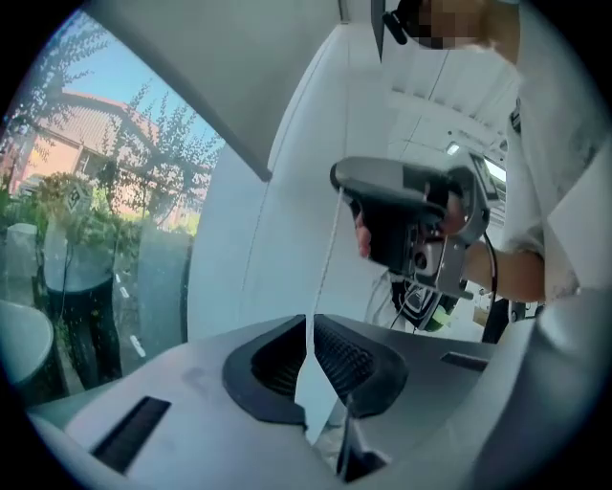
For this image, determine the depth of the spot at pixel 424,221.
A. 241 mm
B. 116 mm
B. 116 mm
Pick the farther one: the spot at pixel 432,313 or the spot at pixel 354,364.
A. the spot at pixel 354,364
B. the spot at pixel 432,313
B. the spot at pixel 432,313
For this image, determine the depth of the spot at pixel 397,182.
A. 100 mm
B. 60 mm
C. 21 mm
D. 35 mm
A. 100 mm
